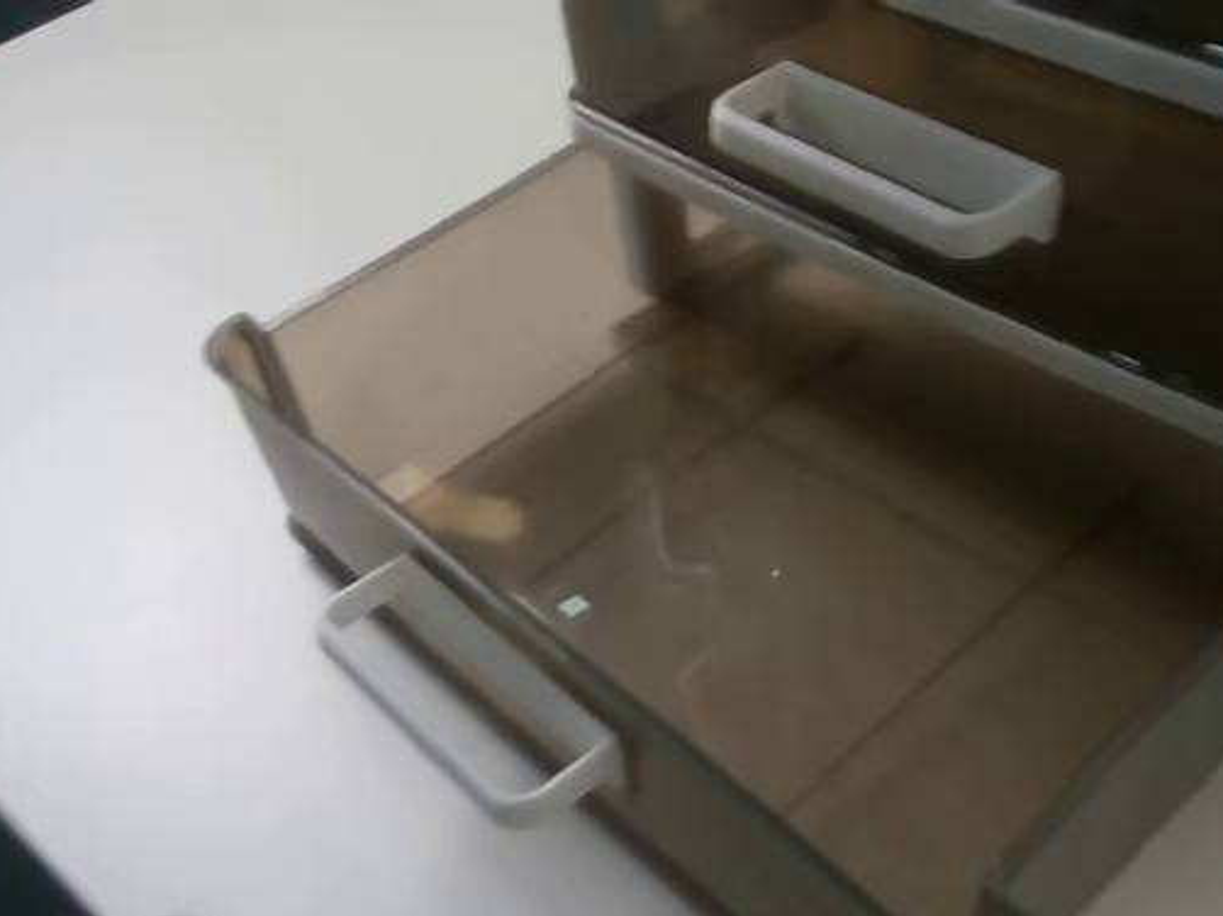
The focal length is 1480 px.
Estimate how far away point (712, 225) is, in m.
0.57
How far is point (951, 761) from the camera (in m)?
0.43
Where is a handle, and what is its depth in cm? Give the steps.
Location: (953, 193)
Endpoints: (719, 96), (1054, 235)
Size in the image = √((1054 − 719)² + (235 − 96)²) = 363 px
Physical size ≈ 10.4 cm
Depth = focal length × physical size / size in the image = 1480 × 10.4 / 363 = 42.4 cm
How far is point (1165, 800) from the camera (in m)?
0.40
